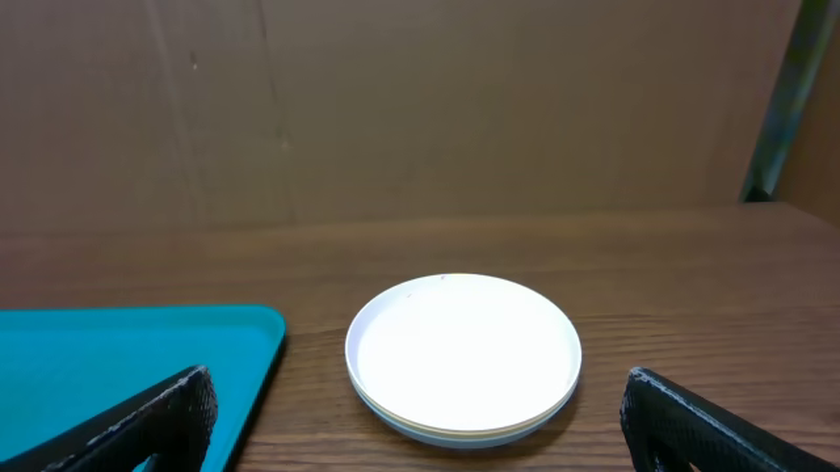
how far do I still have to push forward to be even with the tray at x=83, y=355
About 22.9 cm.
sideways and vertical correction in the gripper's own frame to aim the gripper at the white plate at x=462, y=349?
3.7 cm right, 16.5 cm down.
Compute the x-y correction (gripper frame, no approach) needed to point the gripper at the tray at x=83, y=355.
30.4 cm left, 18.9 cm down.
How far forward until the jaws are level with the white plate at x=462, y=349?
About 21.3 cm.
